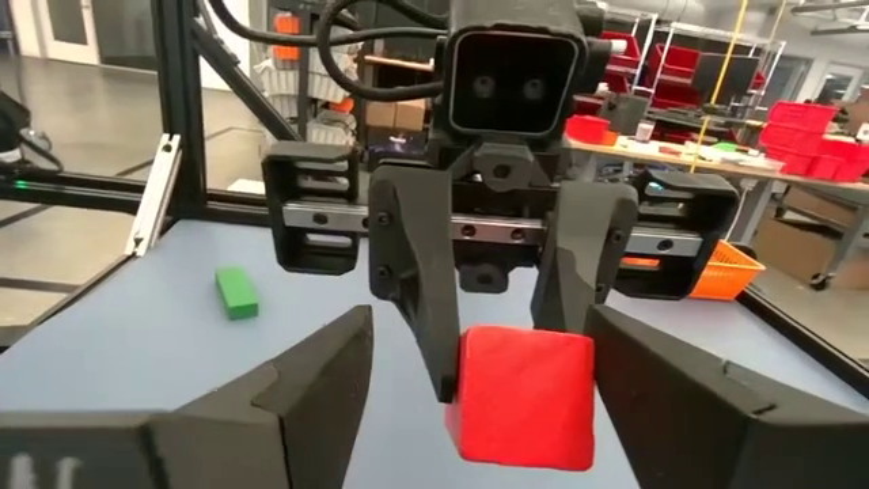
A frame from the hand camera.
<question>Suppose the red block at 520,412 is rotated so it points at the green block at 236,290. Does it then point right or left in the camera's view?</question>
<answer>left</answer>
<question>Shifting my gaze from the red block at 520,412 to the green block at 236,290 in this shot, do my eyes move left or right?</question>
<answer>left</answer>
<question>With depth measured from the camera, does `depth(the green block at 236,290) > depth(the red block at 520,412)` hold?</question>
<answer>yes</answer>
<question>Would a stick that only spans the distance from the camera to the red block at 520,412 be long enough to touch the green block at 236,290 from the camera?</question>
<answer>no</answer>
